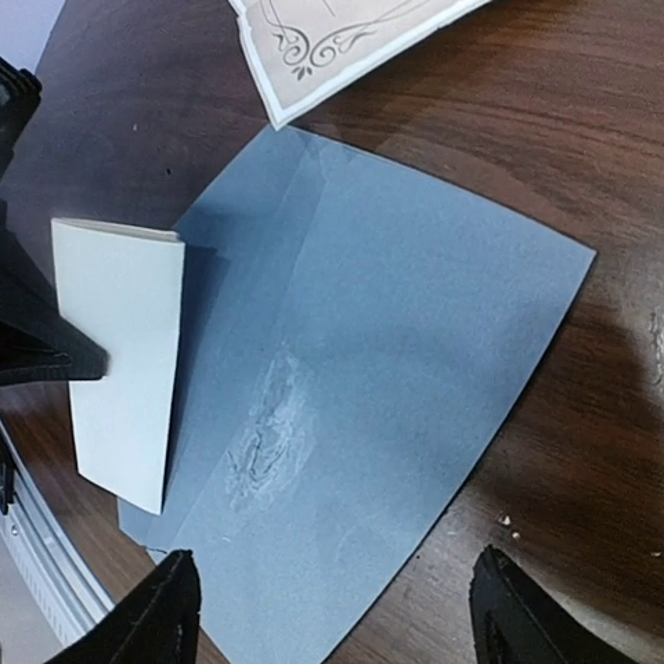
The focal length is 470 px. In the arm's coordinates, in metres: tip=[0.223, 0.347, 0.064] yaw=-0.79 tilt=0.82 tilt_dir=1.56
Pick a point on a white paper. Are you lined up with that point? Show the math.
White paper: at (119, 273)
Spot straight below the gripper: (433, 525)
Offset right in the picture ≈ -0.097 m
Offset up in the picture ≈ 0.086 m
Picture right, in the arm's axes = (cos(yaw), sin(yaw)) = (cos(-0.79), sin(-0.79)) = (0.704, -0.710)
Picture up, in the arm's axes = (-sin(yaw), cos(yaw)) = (0.710, 0.704)
Move = offset right × picture right + offset up × picture up = -0.097 × (0.704, -0.710) + 0.086 × (0.710, 0.704) = (-0.007, 0.129) m
Target = tip + move = (0.223, 0.347) + (-0.007, 0.129) = (0.216, 0.476) m
Distance to move = √((-0.007)² + 0.129²) = 0.129 m
Lined up (within 0.02 m)? 0.129 ≥ 0.02, so no
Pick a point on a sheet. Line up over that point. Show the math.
Sheet: at (406, 300)
Spot straight below the gripper: (433, 525)
Offset right in the picture ≈ -0.007 m
Offset up in the picture ≈ 0.069 m
Picture right, in the arm's axes = (cos(yaw), sin(yaw)) = (cos(-0.79), sin(-0.79)) = (0.704, -0.710)
Picture up, in the arm's axes = (-sin(yaw), cos(yaw)) = (0.710, 0.704)
Move = offset right × picture right + offset up × picture up = -0.007 × (0.704, -0.710) + 0.069 × (0.710, 0.704) = (0.044, 0.054) m
Target = tip + move = (0.223, 0.347) + (0.044, 0.054) = (0.267, 0.401) m
Distance to move = √(0.044² + 0.054²) = 0.070 m
Lined up before the move (within 0.02 m)? 0.070 ≥ 0.02, so no
